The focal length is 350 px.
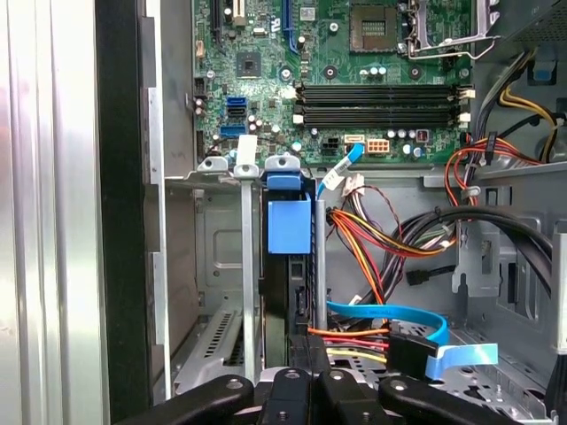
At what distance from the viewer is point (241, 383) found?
4.25 inches

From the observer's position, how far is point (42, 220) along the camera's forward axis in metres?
0.336

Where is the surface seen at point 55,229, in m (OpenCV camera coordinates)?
(-0.221, 0.012, 0.337)

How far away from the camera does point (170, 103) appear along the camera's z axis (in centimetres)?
25.5

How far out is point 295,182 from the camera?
0.170m

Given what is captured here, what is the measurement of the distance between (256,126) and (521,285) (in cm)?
28.1

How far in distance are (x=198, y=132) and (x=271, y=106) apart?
0.069m

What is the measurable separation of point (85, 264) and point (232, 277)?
0.145 metres

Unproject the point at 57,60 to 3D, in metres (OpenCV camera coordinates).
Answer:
(-0.215, -0.149, 0.329)

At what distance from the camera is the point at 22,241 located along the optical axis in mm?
337

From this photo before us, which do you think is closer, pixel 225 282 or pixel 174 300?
pixel 174 300

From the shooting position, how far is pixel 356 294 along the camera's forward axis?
336mm

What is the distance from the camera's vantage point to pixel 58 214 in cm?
33.6

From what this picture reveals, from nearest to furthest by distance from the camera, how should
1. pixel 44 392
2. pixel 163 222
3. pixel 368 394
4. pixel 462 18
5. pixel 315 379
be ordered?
pixel 368 394
pixel 315 379
pixel 163 222
pixel 462 18
pixel 44 392

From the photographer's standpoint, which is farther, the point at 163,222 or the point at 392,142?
the point at 392,142

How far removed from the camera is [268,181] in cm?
16.9

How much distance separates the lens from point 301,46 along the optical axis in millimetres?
308

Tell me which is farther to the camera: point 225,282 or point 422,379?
point 225,282

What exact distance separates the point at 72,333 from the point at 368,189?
12.61 inches

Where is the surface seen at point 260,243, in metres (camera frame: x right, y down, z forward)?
(-0.012, 0.013, 0.182)

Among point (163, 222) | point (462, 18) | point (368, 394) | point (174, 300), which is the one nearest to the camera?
point (368, 394)

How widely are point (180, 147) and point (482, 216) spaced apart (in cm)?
23.7

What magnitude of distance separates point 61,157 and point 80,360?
20.1cm
